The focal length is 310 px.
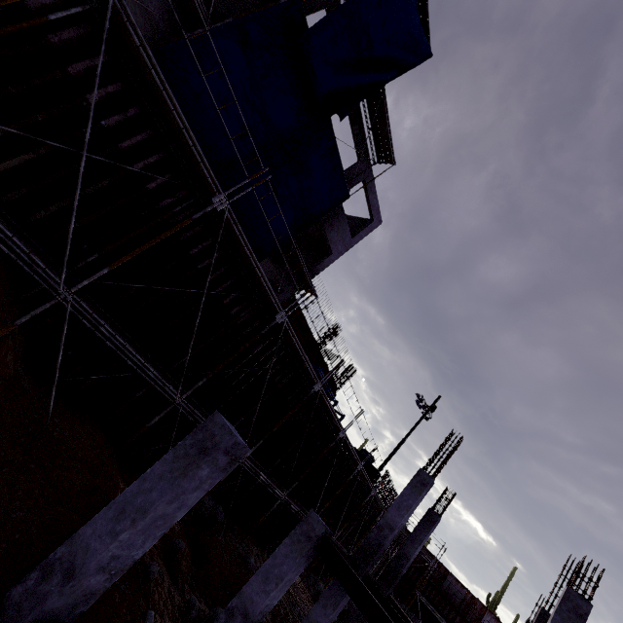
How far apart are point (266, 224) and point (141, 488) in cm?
1156

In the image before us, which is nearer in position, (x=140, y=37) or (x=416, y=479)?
(x=140, y=37)

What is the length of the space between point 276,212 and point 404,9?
11.2 m

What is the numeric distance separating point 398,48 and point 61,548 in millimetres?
20572

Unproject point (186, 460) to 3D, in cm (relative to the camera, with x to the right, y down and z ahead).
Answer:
(-184, 219, 457)

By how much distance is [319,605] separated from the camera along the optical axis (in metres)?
10.6

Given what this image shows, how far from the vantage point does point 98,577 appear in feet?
13.3

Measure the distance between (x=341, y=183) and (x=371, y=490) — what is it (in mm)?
20042

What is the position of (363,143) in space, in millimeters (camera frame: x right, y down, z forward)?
(3043, -9813, 18203)

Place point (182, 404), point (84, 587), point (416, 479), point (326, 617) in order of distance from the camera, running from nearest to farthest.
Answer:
1. point (84, 587)
2. point (182, 404)
3. point (326, 617)
4. point (416, 479)

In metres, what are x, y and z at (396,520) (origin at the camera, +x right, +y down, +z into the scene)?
(3.19, 7.81, 11.65)

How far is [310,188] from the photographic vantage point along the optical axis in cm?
1488

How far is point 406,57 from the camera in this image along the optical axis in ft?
50.3

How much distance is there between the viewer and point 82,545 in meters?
4.12

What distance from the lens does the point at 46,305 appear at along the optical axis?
20.2 feet

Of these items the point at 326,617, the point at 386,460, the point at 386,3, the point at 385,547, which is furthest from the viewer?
the point at 386,460

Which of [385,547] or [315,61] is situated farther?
[315,61]

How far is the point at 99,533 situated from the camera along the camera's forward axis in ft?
13.7

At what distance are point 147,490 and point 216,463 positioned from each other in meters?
0.97

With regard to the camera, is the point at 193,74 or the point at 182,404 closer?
the point at 182,404

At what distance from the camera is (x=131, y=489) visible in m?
4.51

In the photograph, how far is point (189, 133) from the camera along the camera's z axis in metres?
6.91

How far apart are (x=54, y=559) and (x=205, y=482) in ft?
6.66
